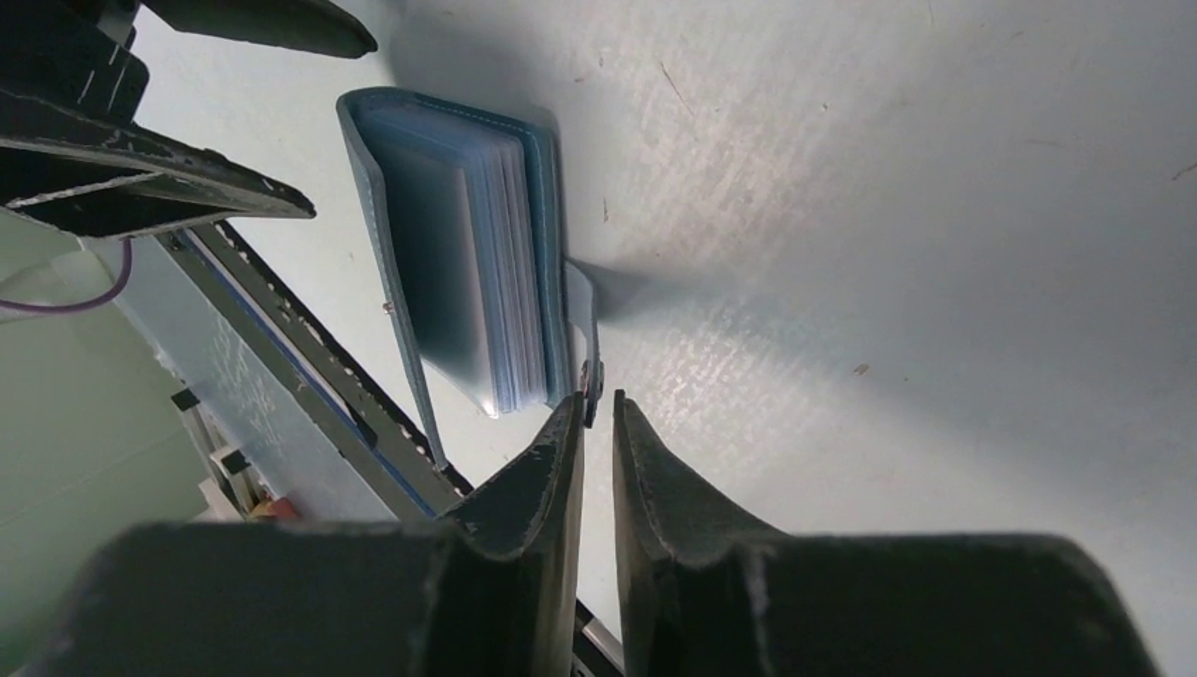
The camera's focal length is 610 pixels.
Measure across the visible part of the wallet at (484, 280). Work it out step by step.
Physical size ≈ 9.9 cm
Opposite edges: (439, 100), (517, 409)
Size in pixels = sqrt((517 - 439)^2 + (409 - 100)^2) = 319 px
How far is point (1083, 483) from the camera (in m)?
0.116
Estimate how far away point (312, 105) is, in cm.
23.9
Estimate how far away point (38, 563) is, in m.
1.478
